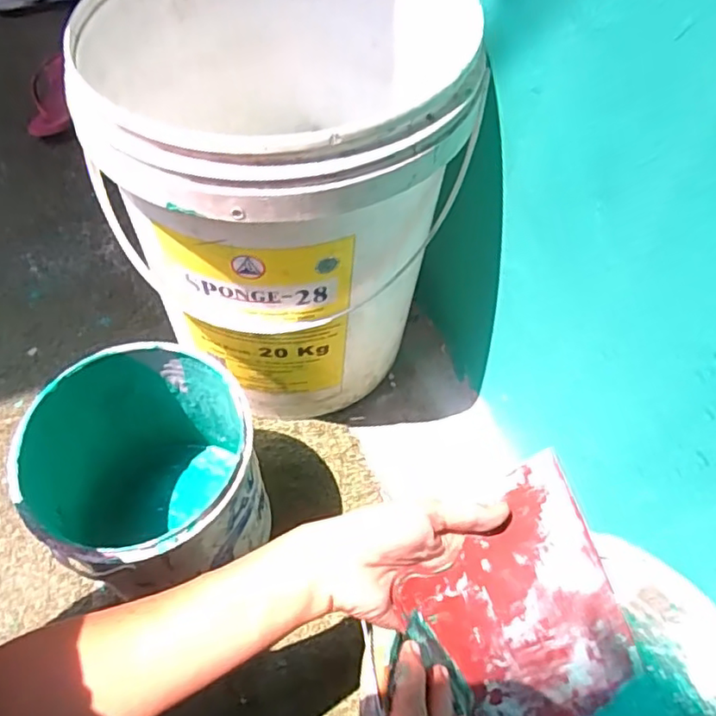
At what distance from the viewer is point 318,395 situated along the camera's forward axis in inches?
25.23

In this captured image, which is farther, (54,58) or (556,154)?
(54,58)

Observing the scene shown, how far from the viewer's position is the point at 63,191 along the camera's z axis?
862 millimetres

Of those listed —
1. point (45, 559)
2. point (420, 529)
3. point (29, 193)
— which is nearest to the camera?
point (420, 529)

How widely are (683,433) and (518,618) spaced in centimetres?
16.0

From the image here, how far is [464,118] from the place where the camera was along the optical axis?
430mm

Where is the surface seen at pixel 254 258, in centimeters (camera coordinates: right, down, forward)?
(-8.0, -7.3, 44.7)

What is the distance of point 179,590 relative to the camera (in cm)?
34.6

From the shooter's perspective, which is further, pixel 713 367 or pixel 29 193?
pixel 29 193

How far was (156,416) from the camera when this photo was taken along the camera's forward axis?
1.868 ft

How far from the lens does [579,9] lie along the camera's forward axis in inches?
15.64

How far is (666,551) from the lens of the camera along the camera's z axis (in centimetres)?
46.5

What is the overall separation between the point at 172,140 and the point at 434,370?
0.438 metres

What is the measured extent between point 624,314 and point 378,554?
236 millimetres

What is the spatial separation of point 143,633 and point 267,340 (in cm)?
27.6

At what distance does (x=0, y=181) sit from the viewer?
900 millimetres

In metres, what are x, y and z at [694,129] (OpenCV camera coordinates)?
(0.175, -0.121, 0.351)

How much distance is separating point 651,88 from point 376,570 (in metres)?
0.319

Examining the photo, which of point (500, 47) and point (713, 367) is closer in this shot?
point (713, 367)

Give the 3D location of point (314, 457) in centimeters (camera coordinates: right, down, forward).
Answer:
(-5.1, 10.8, 64.9)

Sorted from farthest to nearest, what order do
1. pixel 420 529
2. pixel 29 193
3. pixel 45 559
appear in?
1. pixel 29 193
2. pixel 45 559
3. pixel 420 529

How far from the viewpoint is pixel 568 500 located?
430mm

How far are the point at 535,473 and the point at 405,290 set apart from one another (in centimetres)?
23.1
